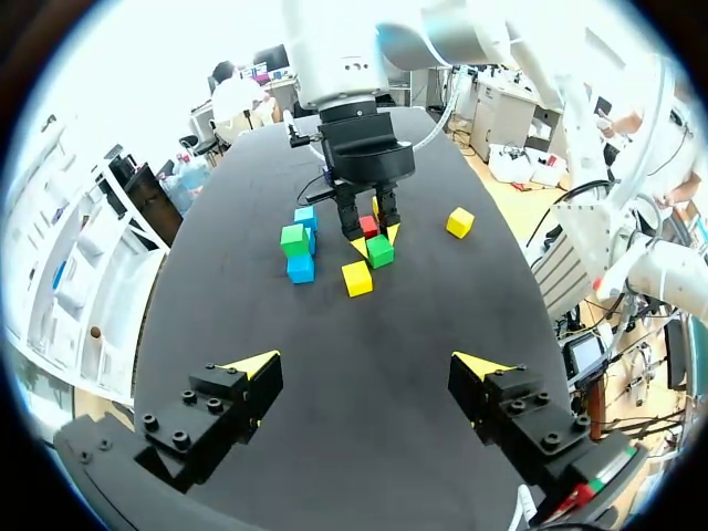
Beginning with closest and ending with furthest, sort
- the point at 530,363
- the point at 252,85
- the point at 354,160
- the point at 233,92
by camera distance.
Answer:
the point at 354,160, the point at 530,363, the point at 233,92, the point at 252,85

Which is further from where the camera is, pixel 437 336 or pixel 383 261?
pixel 383 261

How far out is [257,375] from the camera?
0.081 m

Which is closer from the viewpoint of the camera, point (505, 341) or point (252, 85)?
point (505, 341)

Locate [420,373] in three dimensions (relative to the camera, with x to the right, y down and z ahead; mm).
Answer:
(65, 117, 243)

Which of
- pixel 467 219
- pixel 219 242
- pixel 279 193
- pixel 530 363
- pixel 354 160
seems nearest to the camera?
pixel 354 160

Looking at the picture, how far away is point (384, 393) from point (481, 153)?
2240 millimetres

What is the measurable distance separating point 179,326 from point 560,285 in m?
0.882

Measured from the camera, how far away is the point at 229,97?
1.324 meters

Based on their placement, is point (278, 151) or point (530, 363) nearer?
point (530, 363)

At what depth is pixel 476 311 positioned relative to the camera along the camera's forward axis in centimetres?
27.7

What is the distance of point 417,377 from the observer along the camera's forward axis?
24.1cm

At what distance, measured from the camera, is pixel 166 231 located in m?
1.365

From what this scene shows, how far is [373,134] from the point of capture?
207 mm

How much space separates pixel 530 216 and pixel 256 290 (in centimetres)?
184.9

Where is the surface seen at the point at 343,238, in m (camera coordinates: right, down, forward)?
(-0.032, -0.051, 0.358)

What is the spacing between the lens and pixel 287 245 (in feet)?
0.933

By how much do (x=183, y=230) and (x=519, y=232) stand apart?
174.7 centimetres

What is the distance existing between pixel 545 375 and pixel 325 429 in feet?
0.936

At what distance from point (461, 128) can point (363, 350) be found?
274.6 centimetres

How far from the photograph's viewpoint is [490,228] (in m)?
0.352

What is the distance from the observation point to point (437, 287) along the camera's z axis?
0.302m

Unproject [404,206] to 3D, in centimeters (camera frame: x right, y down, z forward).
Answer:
(6.9, -11.2, 38.9)
